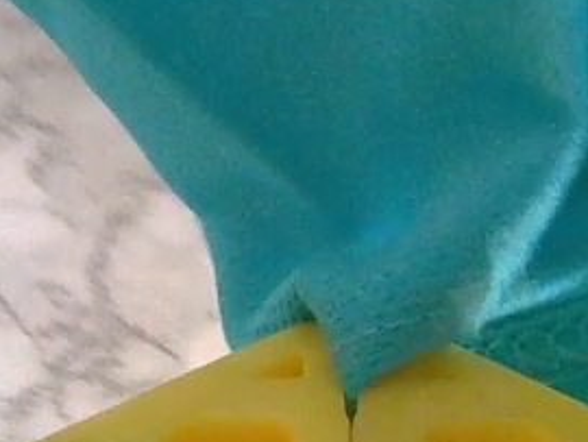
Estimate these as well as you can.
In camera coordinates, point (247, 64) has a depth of 4 inches.
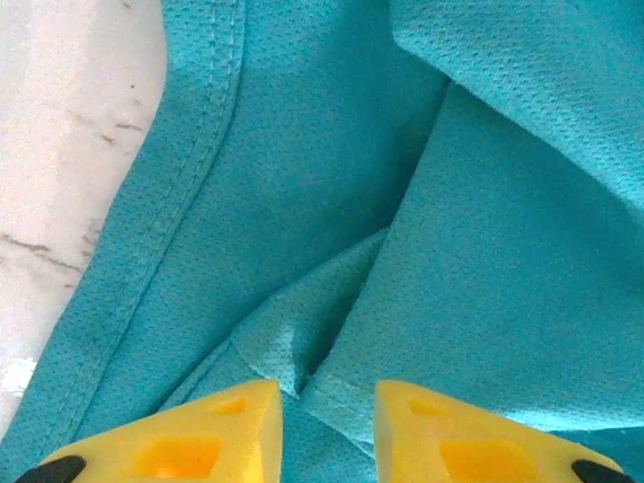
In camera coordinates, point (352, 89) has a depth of 4 inches.
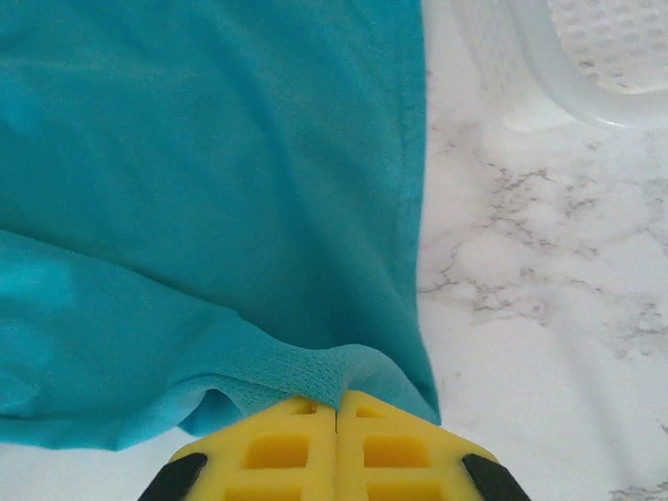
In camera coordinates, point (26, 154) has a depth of 9 inches.
